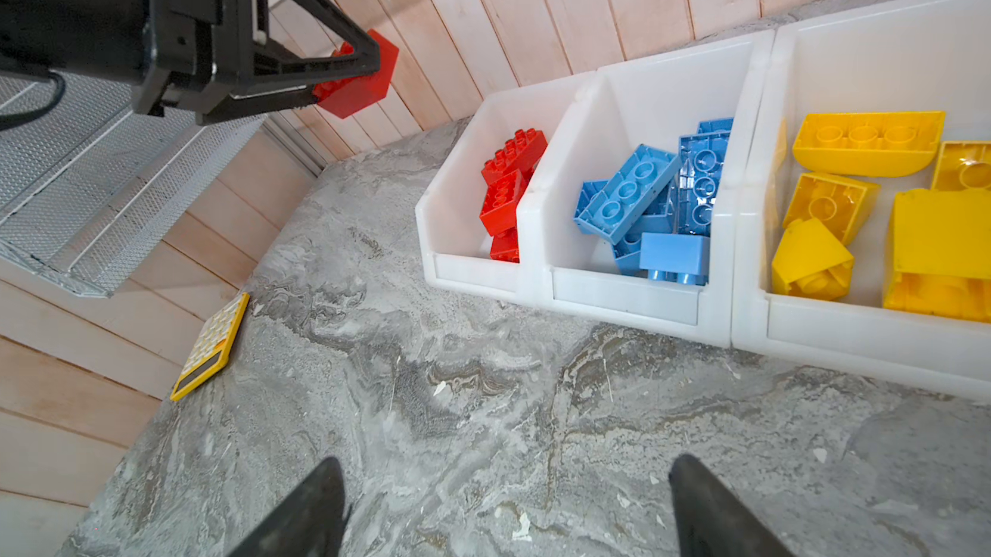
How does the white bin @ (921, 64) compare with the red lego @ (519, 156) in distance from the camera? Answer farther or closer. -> closer
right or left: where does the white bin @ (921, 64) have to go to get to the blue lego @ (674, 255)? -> left
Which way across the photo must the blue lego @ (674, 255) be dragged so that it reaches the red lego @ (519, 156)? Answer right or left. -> left
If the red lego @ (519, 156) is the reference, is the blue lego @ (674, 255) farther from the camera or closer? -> closer
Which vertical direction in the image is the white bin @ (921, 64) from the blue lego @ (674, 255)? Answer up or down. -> up
